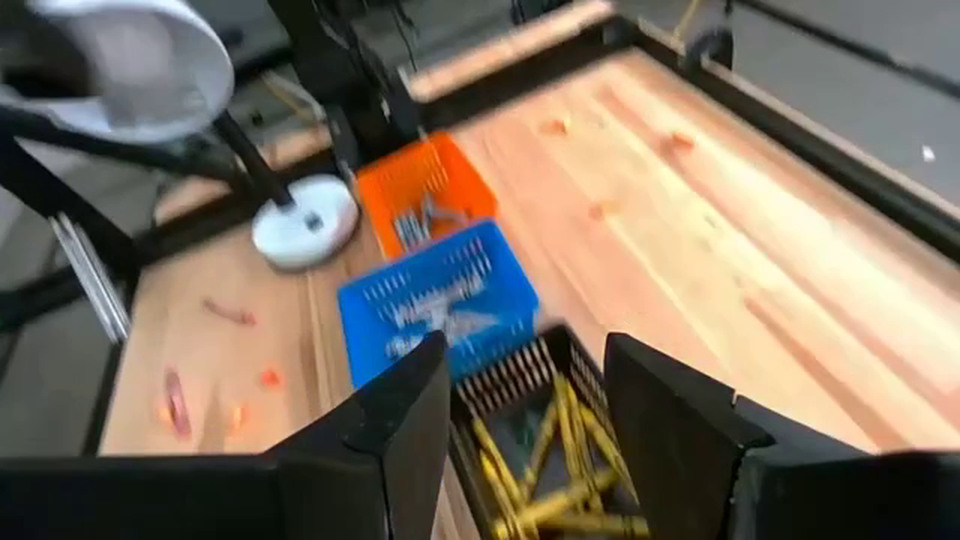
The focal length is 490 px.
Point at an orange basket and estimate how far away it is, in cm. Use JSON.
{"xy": [431, 170], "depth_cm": 55.4}
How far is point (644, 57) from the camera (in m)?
0.64
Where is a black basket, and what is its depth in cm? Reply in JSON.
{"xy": [504, 390], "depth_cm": 36.8}
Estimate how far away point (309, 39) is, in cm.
50.8
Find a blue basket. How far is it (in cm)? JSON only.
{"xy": [471, 255], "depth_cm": 44.8}
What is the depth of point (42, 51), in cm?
32.5
